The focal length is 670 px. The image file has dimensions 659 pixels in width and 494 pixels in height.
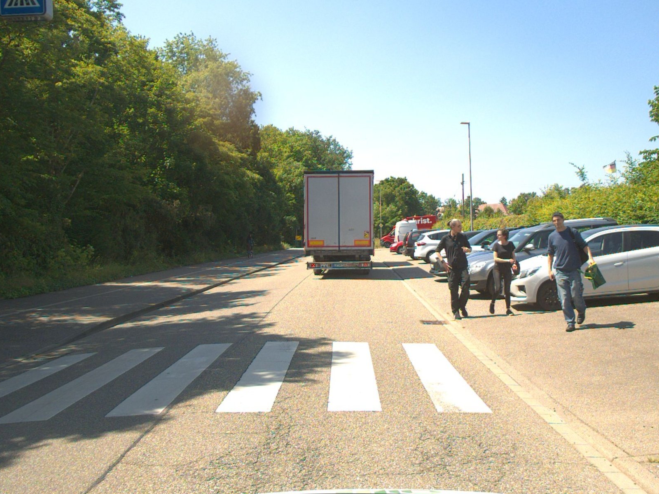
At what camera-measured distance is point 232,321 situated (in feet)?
41.6

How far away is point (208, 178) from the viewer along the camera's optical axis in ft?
135

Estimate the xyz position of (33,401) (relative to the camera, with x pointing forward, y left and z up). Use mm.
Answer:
(7003, 3058, -1520)

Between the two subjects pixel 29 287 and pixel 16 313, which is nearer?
pixel 16 313

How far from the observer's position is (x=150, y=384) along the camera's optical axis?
719 cm

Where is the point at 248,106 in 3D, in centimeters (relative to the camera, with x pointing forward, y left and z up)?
(6528, 794, 1313)

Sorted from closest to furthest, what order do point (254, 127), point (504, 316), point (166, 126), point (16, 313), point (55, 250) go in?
point (504, 316)
point (16, 313)
point (55, 250)
point (166, 126)
point (254, 127)

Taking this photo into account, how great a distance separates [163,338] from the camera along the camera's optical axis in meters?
11.0

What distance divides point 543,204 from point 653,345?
23.4 m

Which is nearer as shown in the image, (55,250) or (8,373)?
(8,373)

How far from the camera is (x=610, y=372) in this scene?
7.29 metres

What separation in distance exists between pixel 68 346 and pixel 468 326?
6776 millimetres

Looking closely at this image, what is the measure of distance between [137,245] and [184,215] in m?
11.1

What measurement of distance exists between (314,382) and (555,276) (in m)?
5.20

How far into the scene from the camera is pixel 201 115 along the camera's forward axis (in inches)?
1828

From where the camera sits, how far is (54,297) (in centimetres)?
1891

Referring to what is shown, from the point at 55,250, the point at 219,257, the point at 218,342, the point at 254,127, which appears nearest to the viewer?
the point at 218,342

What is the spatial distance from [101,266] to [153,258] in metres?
6.54

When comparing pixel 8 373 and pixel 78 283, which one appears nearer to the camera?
pixel 8 373

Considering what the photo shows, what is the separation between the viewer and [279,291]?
1904cm

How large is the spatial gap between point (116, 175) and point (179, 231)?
14189 mm

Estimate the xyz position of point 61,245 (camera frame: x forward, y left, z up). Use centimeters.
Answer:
(2429, 964, 6)

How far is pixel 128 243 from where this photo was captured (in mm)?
32504
